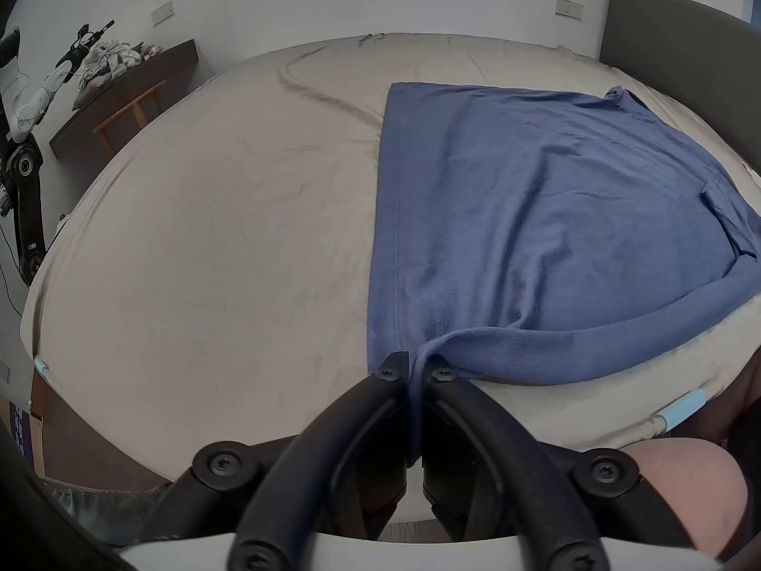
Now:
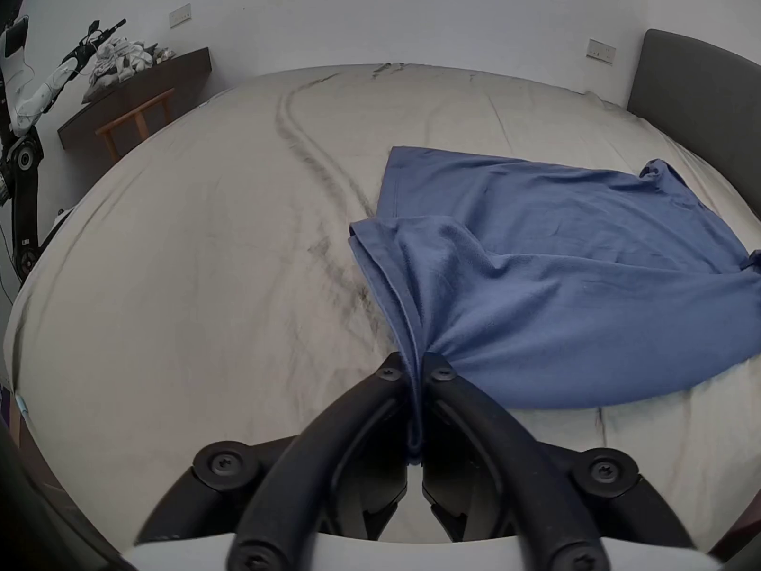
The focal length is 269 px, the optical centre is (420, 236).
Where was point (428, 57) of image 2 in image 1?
[407, 26]
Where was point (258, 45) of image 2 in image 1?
[243, 31]
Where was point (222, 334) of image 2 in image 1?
[275, 200]
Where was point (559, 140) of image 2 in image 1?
[530, 77]
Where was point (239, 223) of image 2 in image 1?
[274, 141]
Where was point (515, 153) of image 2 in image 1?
[492, 85]
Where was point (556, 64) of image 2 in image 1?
[528, 23]
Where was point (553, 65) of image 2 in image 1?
[524, 24]
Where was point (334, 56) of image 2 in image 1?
[318, 33]
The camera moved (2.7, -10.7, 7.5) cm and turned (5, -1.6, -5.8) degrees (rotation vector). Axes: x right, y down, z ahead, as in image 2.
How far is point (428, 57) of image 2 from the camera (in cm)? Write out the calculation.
Same point in image 1: (407, 26)
Lens distortion: too large to triangulate
Estimated depth ≈ 104.6 cm
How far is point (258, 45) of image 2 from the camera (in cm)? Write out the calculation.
Same point in image 1: (243, 31)
Lens distortion: too large to triangulate
Estimated depth ≈ 92.9 cm
